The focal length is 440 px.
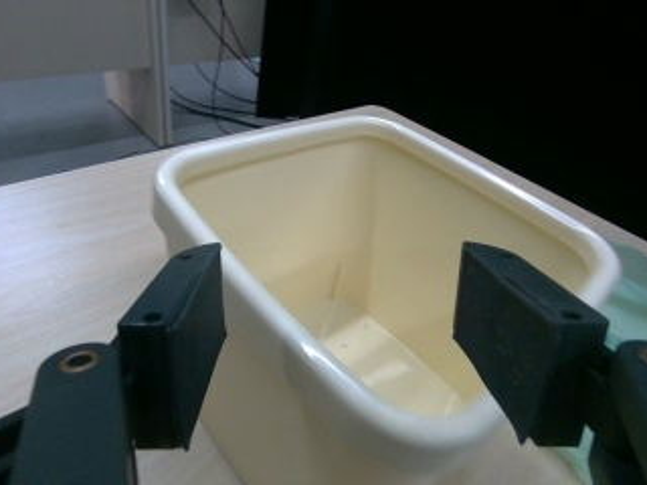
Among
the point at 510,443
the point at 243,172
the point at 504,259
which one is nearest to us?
the point at 504,259

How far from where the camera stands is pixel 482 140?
1237mm

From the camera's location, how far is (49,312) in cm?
29.3

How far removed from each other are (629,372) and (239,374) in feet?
0.489

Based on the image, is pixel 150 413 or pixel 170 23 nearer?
pixel 150 413

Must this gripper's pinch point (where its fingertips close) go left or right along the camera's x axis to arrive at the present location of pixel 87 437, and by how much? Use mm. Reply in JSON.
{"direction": "left", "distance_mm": 33}

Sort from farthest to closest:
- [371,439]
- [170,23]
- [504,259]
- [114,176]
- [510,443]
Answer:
[170,23] > [114,176] > [510,443] > [371,439] > [504,259]

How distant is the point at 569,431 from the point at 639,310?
384 mm

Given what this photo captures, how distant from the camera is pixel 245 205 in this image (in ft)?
0.760

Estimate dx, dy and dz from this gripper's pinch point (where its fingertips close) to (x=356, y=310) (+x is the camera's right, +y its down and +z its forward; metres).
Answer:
(0.020, 0.043, 0.218)

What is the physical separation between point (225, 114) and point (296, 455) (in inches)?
81.29

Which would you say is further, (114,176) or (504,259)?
(114,176)

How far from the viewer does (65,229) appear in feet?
1.186

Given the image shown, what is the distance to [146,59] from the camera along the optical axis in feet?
5.114

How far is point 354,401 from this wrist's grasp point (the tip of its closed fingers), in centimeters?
3.5

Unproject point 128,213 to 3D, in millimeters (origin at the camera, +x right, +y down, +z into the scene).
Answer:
(-178, -27, 392)

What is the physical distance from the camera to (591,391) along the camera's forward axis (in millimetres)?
70

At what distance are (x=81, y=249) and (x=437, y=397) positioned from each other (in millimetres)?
292

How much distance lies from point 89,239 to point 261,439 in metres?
0.253

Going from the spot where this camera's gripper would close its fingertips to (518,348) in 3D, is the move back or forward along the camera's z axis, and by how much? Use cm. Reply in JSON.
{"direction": "back", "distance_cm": 3.4}

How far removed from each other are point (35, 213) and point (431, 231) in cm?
33.3

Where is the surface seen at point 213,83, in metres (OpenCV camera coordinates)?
(-0.566, -0.814, 2.221)

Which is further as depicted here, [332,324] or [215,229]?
[332,324]

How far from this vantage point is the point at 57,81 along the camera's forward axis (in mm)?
2084

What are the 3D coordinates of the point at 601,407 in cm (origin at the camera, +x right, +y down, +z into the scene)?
(4.2, 2.5, 6.8)

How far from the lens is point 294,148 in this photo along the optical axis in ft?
0.765

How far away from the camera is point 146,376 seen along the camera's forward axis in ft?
0.225
